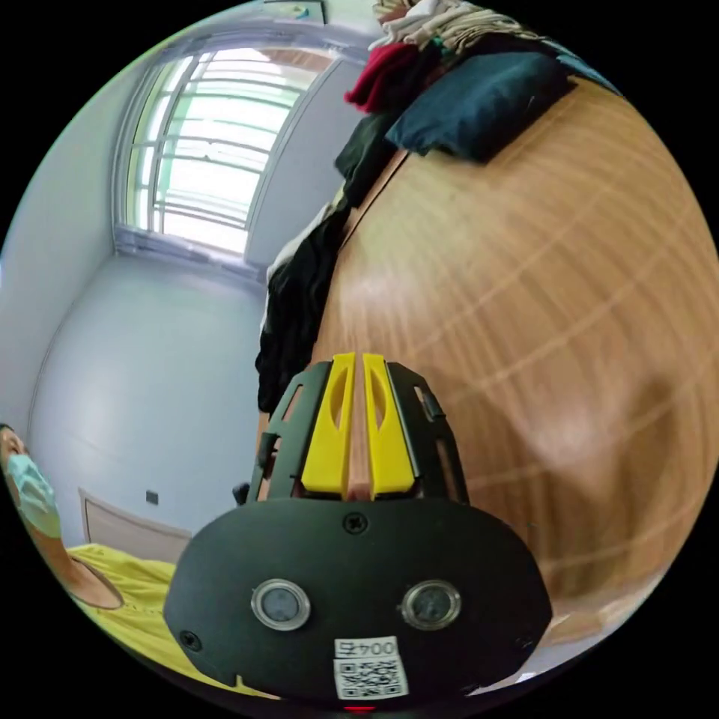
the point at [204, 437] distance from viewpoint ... 1821 millimeters
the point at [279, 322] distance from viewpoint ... 792 millimeters
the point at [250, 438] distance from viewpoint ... 2075 millimeters
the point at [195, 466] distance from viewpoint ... 1634 millimeters
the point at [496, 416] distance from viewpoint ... 168 millimeters
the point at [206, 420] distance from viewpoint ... 1903 millimeters
